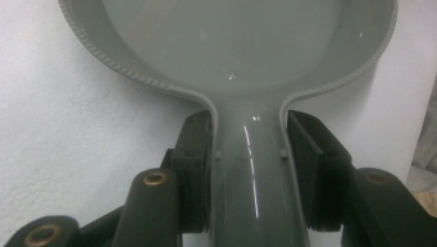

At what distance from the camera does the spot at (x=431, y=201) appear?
It's 22.1 cm away.

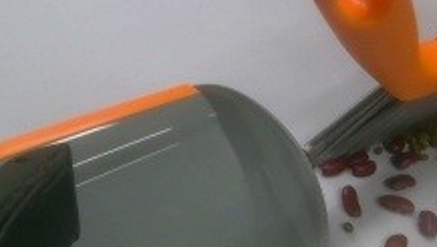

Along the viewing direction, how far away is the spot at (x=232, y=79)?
About 27.5 cm from the camera.

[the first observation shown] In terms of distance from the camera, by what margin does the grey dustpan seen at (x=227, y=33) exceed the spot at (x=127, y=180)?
Estimated 3.2 cm.

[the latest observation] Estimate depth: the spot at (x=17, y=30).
The spot at (x=17, y=30) sits about 28.2 cm away.

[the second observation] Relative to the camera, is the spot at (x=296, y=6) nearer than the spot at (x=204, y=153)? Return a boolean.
false

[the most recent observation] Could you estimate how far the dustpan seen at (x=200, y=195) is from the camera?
About 20.1 cm from the camera.

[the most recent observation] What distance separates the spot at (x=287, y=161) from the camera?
19.6 cm, roughly.

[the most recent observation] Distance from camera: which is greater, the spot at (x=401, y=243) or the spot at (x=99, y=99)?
The more distant is the spot at (x=99, y=99).

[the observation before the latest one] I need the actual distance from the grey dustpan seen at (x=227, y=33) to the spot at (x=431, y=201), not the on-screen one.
Around 21.0 cm, point to point.

